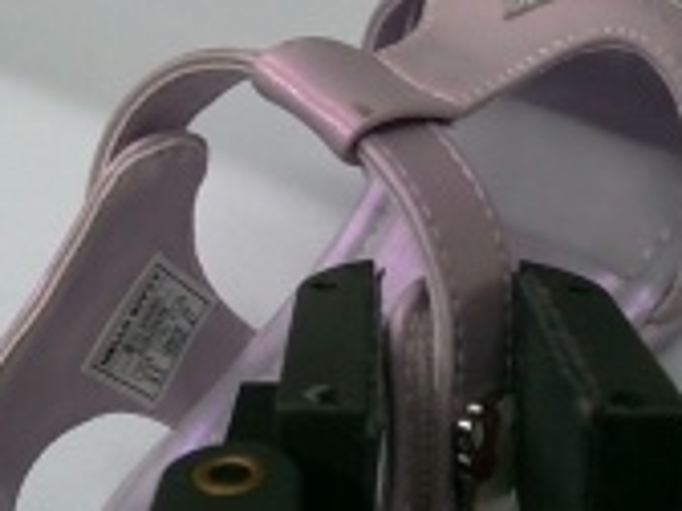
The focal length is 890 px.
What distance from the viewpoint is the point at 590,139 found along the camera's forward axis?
0.168m

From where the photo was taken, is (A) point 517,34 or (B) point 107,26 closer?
(A) point 517,34

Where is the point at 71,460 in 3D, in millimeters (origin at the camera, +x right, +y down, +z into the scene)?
(-50, 38, 165)

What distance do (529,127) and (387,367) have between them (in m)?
0.098

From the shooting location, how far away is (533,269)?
0.094 metres

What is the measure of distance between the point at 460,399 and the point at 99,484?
3.72 inches

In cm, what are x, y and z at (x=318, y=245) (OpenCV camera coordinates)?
(-0.4, -0.2, 17.5)

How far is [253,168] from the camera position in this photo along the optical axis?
19.1cm

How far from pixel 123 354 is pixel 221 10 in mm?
133

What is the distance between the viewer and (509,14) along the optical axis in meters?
0.111

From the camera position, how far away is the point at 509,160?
0.171m

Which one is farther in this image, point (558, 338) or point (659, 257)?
point (659, 257)

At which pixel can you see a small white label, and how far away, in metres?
(152, 326), 0.118 metres

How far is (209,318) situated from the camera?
5.09 inches

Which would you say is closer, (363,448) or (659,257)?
(363,448)

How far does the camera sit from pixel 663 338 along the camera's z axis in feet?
0.457

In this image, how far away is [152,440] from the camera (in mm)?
161

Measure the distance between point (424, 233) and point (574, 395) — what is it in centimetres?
2.3
